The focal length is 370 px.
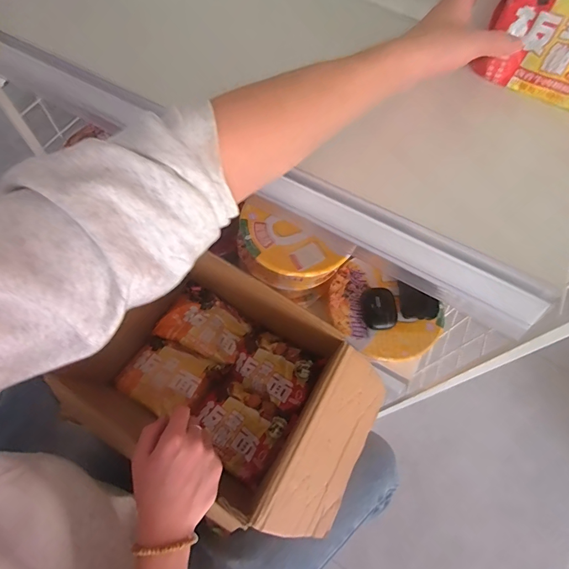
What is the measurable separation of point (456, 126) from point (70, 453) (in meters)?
0.672

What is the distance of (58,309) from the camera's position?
0.177 metres

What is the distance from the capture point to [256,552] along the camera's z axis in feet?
1.420

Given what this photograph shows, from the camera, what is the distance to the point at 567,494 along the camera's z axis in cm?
100.4

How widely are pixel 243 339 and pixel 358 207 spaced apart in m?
0.392

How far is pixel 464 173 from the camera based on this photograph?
1.502 ft

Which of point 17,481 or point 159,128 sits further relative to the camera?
point 17,481

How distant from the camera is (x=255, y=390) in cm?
61.0

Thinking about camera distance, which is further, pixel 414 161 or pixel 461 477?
pixel 461 477

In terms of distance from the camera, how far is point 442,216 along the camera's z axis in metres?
0.478

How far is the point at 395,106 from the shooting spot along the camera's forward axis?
45.8 cm

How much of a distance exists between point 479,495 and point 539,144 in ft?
3.159

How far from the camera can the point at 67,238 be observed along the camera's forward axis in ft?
0.593

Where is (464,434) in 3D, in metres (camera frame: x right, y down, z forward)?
(0.505, 0.422, 1.042)

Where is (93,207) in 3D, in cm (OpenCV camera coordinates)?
(-9.2, -3.7, 17.9)

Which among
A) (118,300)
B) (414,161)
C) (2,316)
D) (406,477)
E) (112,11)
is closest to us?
(2,316)

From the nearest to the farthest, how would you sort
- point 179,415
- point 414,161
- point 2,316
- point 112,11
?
point 2,316 < point 179,415 < point 414,161 < point 112,11

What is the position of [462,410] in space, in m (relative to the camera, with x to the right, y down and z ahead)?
(0.504, 0.358, 1.052)

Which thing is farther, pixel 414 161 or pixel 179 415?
pixel 414 161

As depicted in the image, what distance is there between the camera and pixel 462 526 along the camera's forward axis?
97.1 centimetres

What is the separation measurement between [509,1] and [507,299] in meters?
0.304

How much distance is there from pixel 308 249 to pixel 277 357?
219 mm

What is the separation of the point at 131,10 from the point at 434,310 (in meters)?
0.610
